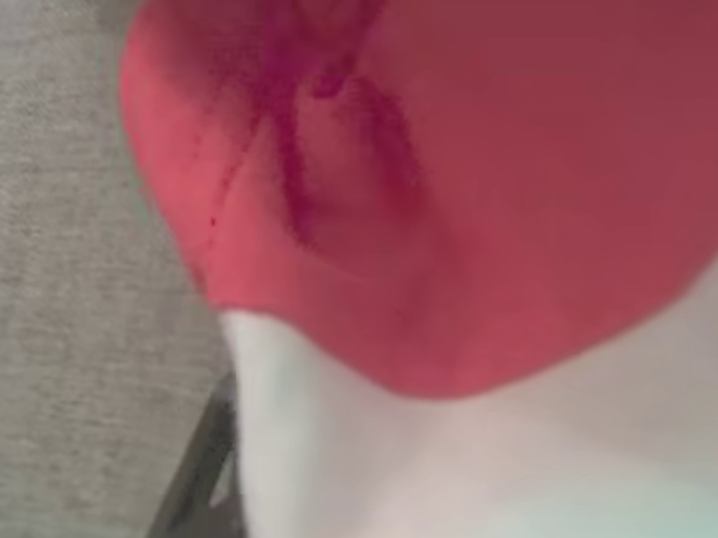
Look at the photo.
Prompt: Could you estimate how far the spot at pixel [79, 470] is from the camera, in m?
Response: Around 0.104 metres

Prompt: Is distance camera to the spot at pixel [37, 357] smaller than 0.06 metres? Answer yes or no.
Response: No

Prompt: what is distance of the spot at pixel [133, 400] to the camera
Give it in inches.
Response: Around 4.2 inches

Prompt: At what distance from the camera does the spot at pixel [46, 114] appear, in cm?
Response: Around 13.2 centimetres

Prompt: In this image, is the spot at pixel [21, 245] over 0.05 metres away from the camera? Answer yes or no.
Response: Yes

